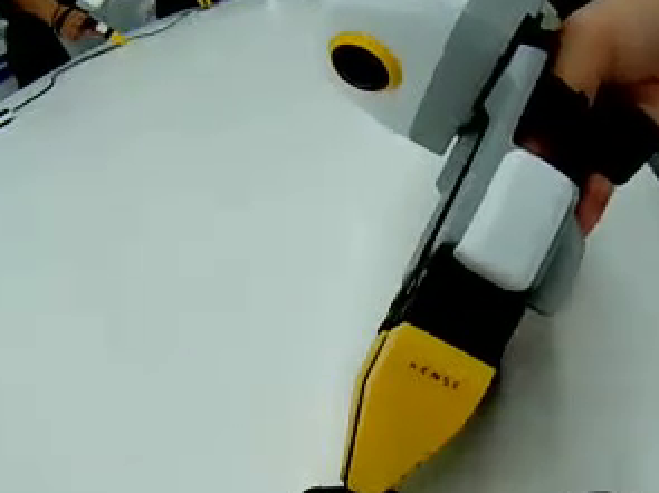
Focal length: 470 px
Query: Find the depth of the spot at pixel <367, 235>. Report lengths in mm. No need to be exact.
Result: roughly 254 millimeters
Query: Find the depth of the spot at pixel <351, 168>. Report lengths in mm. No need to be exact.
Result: roughly 318 millimeters
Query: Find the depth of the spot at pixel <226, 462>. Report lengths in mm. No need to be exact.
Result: roughly 154 millimeters
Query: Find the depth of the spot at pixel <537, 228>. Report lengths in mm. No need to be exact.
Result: roughly 102 millimeters
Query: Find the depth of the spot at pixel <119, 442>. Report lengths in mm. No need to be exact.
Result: roughly 164 millimeters
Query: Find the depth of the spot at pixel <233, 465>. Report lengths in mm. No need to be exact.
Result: roughly 153 millimeters
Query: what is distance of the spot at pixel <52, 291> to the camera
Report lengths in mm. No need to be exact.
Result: roughly 254 millimeters
